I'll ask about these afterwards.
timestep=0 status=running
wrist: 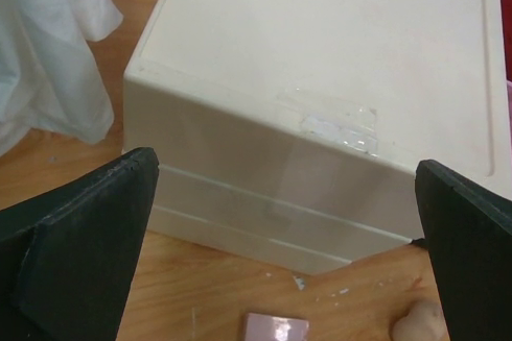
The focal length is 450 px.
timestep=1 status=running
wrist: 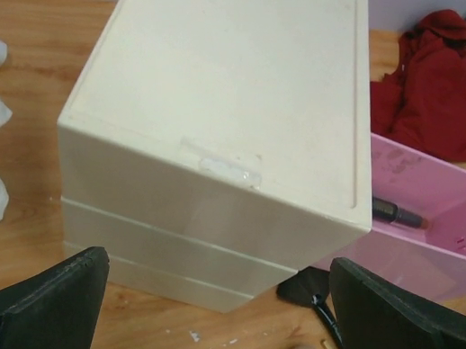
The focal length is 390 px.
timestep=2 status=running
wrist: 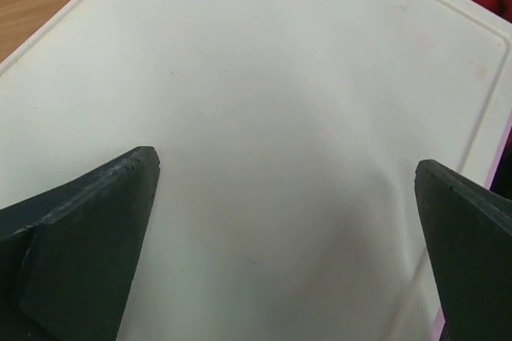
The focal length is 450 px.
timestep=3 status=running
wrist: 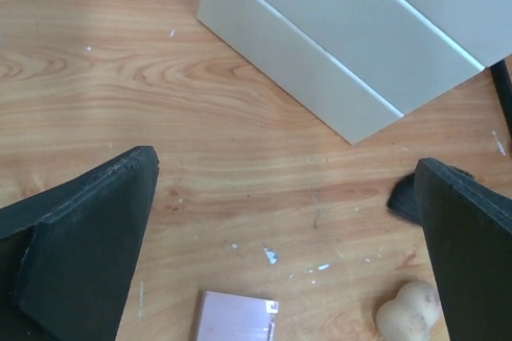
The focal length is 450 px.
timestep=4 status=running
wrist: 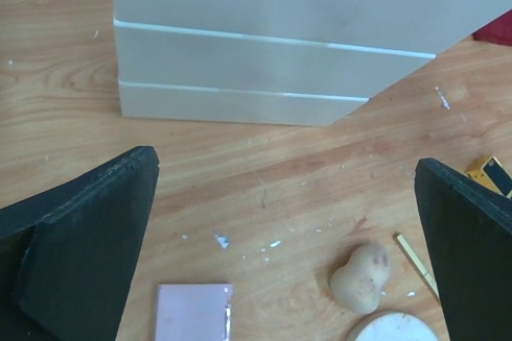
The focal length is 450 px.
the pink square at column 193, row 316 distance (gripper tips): 21.5 cm
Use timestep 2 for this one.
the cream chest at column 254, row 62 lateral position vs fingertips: 1.3 cm left
